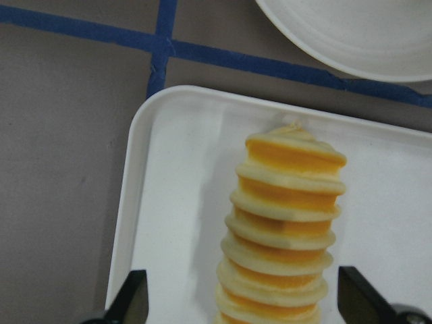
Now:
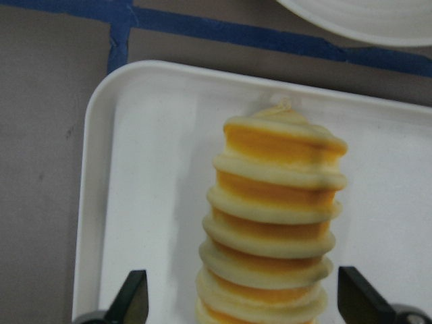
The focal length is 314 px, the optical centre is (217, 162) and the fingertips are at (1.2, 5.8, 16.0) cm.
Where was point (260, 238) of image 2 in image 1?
[275, 233]
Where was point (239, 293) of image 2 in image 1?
[257, 279]
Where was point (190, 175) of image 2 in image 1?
[212, 181]
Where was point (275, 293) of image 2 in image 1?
[286, 280]
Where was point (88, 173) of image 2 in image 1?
[128, 177]
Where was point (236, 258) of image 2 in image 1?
[255, 250]
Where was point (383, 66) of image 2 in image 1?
[374, 94]
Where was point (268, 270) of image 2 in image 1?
[281, 260]
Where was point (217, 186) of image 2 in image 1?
[239, 190]
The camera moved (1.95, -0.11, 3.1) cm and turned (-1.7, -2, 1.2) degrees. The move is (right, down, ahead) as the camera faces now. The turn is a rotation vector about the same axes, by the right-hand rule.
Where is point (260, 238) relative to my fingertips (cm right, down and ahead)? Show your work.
Same point in image 1: (275, 233)
Lens distortion: small
Without the rotation = (275, 233) rotated by (1.7, 2, -1.2) degrees = (287, 222)
Parallax in x = 287 - 260 = 27 px
Pixels from centre = 287 - 217 = 70 px
Depth = (focal length · move right - pixels from centre · move ahead) / parallax = (314 · 1.95 - 70 · 3.1) / 27 = (612.3 - 217) / 27 = 395.3 / 27 = 14.6 cm
Right of the camera = (x - centre x) · depth / focal length = (260 - 217) · 14.6 / 314 = 2.0 cm
Down from the camera = (y - centre y) · depth / focal length = (238 - 162) · 14.6 / 314 = 3.5 cm
Offset = (right, down, depth) - fingertips = (2.0, 3.5, 14.6) - (1.2, 5.8, 16.0) = (0.8, -2.3, -1.4) cm
Between the fingers? no
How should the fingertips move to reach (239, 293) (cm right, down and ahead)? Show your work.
Same point in image 1: (257, 279)
Lens distortion: small
Without the rotation = (257, 279) rotated by (1.7, 2, -1.2) degrees = (270, 268)
Parallax in x = 270 - 239 = 31 px
Pixels from centre = 270 - 217 = 53 px
Depth = (focal length · move right - pixels from centre · move ahead) / parallax = (314 · 1.95 - 53 · 3.1) / 31 = (612.3 - 164.3) / 31 = 448 / 31 = 14.5 cm
Right of the camera = (x - centre x) · depth / focal length = (239 - 217) · 14.5 / 314 = 1.0 cm
Down from the camera = (y - centre y) · depth / focal length = (293 - 162) · 14.5 / 314 = 6.0 cm
Offset = (right, down, depth) - fingertips = (1.0, 6.0, 14.5) - (1.2, 5.8, 16.0) = (-0.2, 0.2, -1.5) cm
Between the fingers? yes
